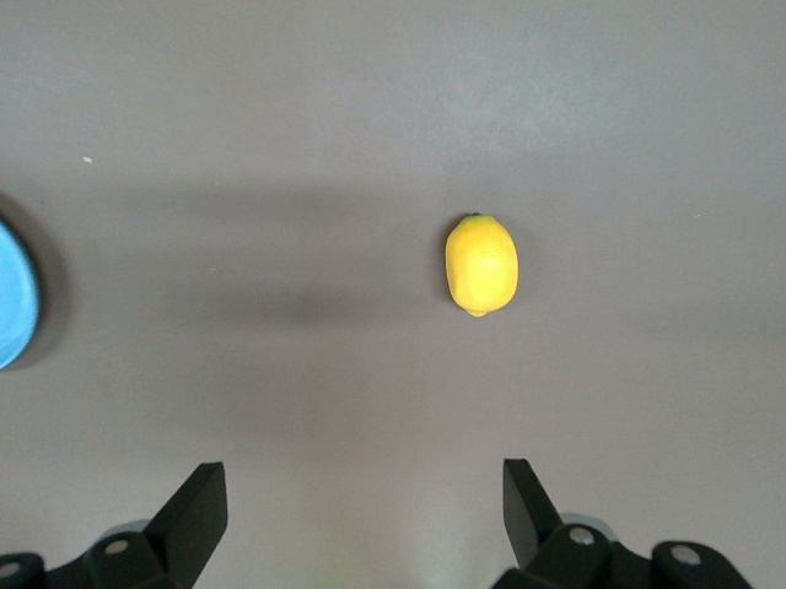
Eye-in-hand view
open gripper how much for the lemon?
2.3 inches
depth of the lemon
15.1 inches
